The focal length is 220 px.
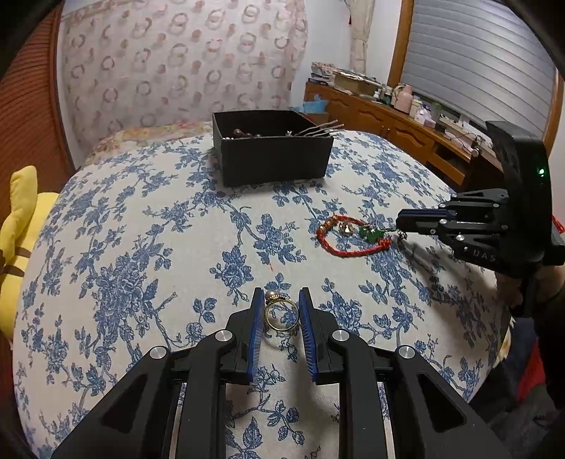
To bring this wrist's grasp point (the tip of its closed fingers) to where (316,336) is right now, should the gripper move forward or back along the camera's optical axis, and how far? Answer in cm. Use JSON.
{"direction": "back", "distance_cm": 4.9}

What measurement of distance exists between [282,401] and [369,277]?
118 mm

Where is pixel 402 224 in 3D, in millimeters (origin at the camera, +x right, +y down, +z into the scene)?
(117, -16, 188)

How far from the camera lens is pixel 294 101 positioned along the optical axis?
1995 millimetres

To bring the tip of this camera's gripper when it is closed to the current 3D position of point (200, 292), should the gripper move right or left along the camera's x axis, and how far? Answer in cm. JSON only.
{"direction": "left", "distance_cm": 5.7}

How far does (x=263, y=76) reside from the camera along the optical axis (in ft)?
5.371

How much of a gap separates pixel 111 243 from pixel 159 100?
6.505 ft

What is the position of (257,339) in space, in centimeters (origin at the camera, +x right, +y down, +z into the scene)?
(-1.0, 4.2, 8.4)

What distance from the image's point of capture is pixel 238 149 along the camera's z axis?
0.201 metres

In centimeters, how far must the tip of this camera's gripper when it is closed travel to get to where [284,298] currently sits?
1.9

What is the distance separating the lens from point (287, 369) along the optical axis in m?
0.114

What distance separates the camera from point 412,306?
0.498 ft

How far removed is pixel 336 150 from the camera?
1.132 feet

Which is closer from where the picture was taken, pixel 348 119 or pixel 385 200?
pixel 385 200

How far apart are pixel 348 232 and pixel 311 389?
0.463 ft

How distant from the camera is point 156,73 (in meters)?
1.202

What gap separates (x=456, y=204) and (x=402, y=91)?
1.727m

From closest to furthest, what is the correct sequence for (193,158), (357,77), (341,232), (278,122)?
(341,232)
(193,158)
(278,122)
(357,77)

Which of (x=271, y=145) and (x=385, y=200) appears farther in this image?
(x=385, y=200)

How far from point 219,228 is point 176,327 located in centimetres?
9.5

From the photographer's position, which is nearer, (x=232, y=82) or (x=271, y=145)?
(x=271, y=145)

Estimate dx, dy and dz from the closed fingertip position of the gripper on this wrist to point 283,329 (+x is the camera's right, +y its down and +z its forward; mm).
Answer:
(1, 23, 2)

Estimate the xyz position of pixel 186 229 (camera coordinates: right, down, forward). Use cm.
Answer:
(-8.6, -1.0, 18.2)

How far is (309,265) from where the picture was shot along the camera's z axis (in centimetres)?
17.1

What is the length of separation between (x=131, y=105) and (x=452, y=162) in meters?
2.498

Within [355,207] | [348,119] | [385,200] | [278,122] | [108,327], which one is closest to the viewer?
[108,327]

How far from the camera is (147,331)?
0.380ft
